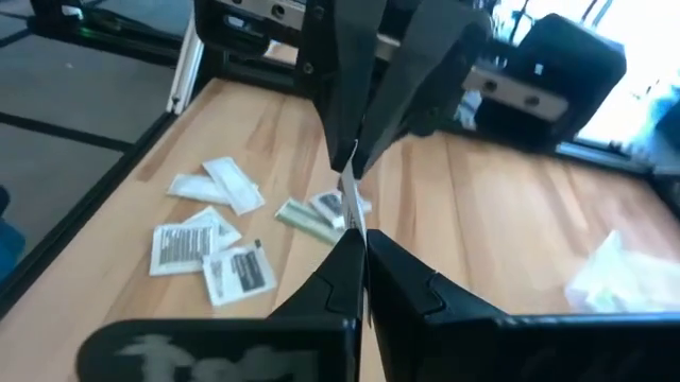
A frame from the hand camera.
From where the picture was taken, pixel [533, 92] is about 151mm away.
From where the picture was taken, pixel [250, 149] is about 432mm away.
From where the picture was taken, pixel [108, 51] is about 533mm away.
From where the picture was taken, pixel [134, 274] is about 288mm away.
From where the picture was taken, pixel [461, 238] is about 395mm away.
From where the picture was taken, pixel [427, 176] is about 464mm away.
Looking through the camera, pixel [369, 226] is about 381mm away.
